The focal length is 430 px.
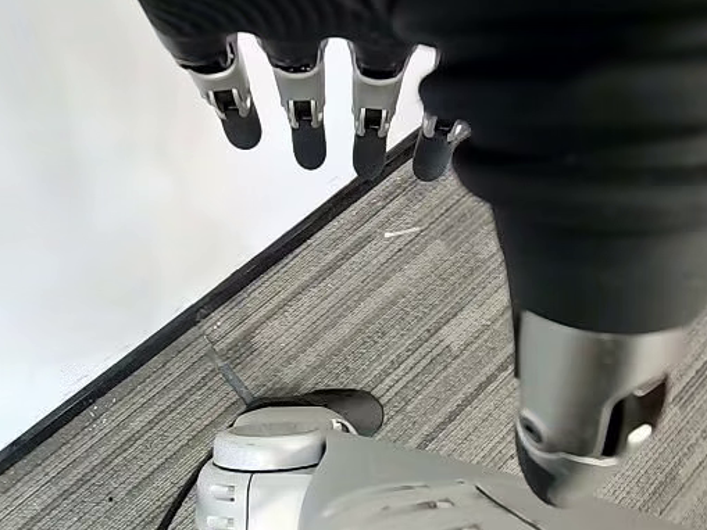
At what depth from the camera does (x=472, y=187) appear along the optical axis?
0.06 m

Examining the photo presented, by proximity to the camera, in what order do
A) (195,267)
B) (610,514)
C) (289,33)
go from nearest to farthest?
1. (289,33)
2. (610,514)
3. (195,267)

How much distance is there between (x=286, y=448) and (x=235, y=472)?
34 mm

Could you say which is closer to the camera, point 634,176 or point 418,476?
point 634,176

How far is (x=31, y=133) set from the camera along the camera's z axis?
1.072 ft

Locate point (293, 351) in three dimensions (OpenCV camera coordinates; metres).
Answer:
(-0.084, 0.122, 0.586)

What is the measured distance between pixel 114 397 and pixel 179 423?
0.09 metres

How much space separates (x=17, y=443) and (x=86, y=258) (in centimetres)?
28.1

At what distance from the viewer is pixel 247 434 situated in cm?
27.3

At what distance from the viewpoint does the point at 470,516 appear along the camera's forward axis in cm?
11.1

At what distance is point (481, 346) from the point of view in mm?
623

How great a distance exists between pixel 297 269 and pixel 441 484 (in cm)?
48.0

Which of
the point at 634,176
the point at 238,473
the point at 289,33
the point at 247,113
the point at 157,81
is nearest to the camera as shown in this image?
the point at 634,176

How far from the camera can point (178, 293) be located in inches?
22.02

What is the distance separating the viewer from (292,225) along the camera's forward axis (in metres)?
0.62

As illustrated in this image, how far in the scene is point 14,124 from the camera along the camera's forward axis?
1.033 feet

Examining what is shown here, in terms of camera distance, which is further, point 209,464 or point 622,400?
point 209,464

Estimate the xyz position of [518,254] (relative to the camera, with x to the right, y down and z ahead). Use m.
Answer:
(0.024, -0.001, 0.063)

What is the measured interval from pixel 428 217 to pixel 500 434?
327mm

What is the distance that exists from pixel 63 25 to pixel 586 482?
1.281 feet

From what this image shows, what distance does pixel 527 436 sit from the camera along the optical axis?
80 millimetres

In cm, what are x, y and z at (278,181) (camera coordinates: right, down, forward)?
(-9.7, -10.7, 54.9)
